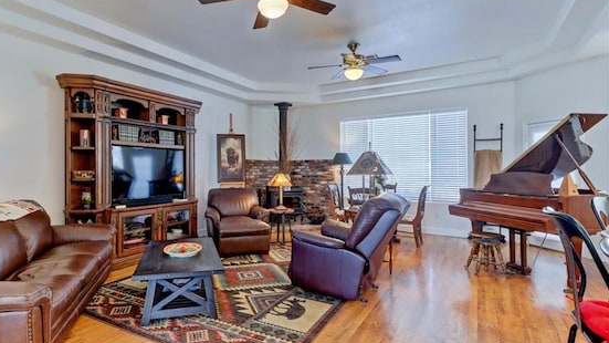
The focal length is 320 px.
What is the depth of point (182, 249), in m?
3.100
